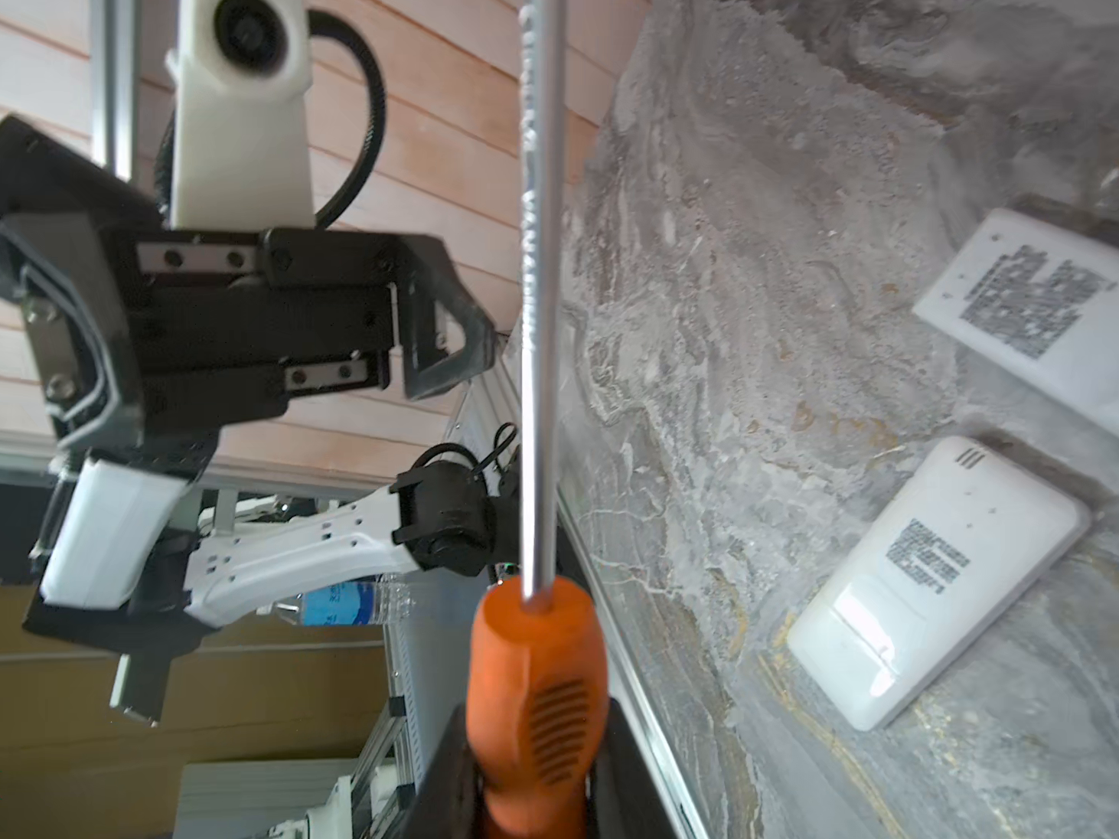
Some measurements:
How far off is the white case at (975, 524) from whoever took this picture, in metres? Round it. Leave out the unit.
0.21

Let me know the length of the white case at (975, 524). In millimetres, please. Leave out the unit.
127

